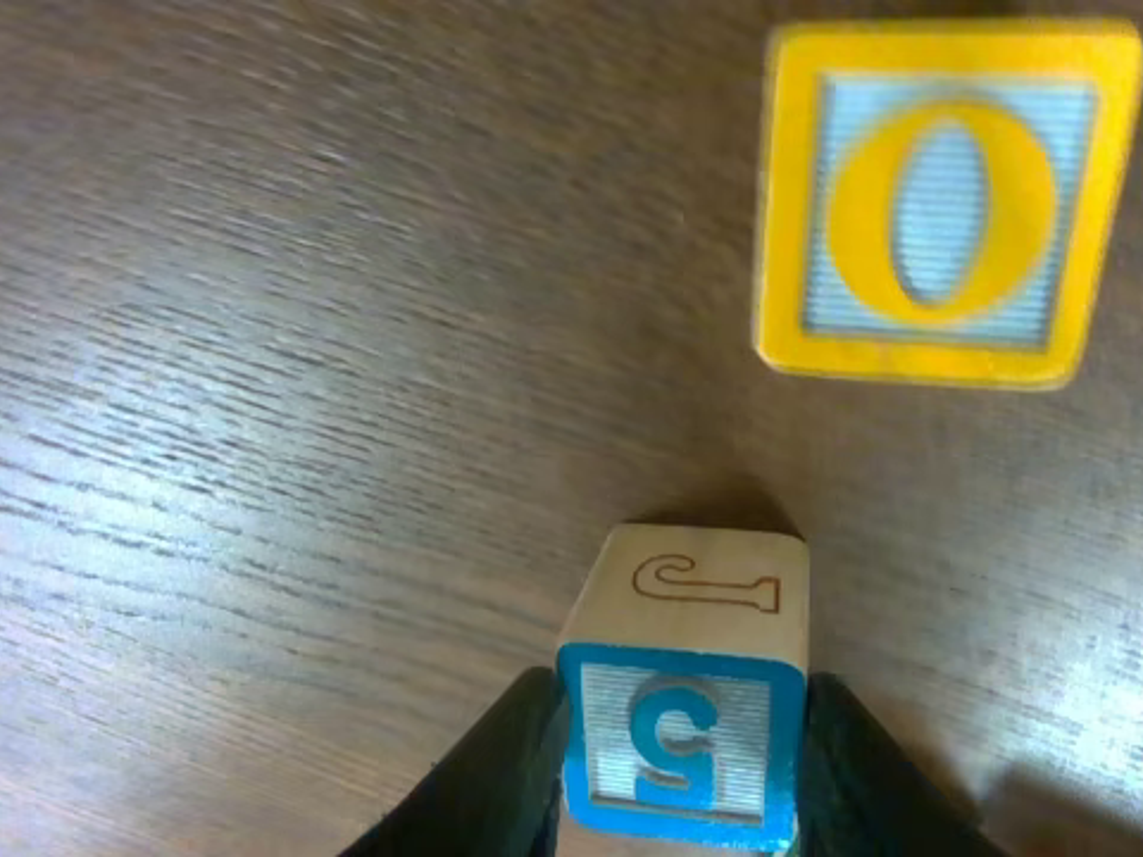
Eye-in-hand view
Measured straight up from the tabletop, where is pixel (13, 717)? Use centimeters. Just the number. 0.0
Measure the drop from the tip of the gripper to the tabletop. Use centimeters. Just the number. 2.9
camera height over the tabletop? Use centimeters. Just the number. 10.4
